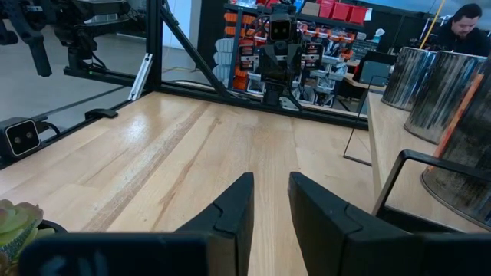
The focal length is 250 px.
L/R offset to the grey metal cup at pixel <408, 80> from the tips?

Right: 237 mm.

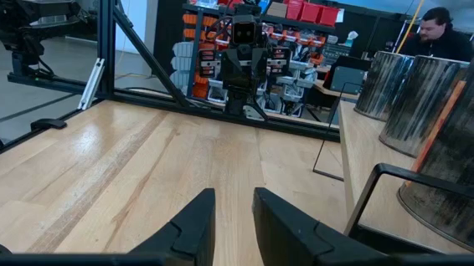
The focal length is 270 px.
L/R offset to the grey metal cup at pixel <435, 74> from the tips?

Right: 191 mm.

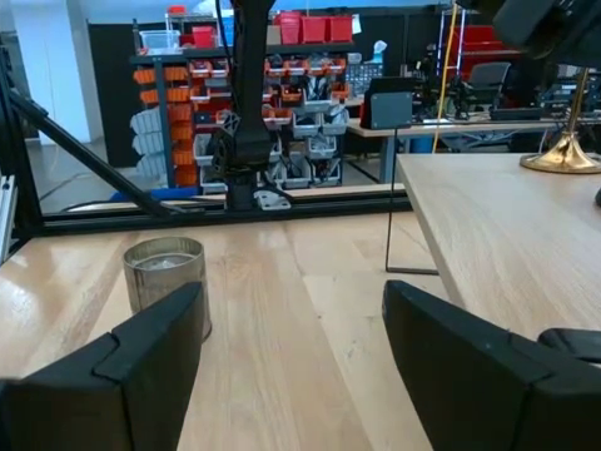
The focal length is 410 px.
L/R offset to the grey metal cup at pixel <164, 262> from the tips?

Left: 92 mm.

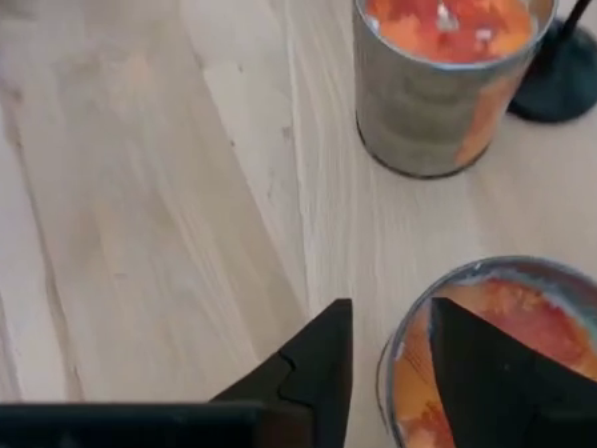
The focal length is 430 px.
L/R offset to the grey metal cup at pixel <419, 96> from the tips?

Right: 17 mm.

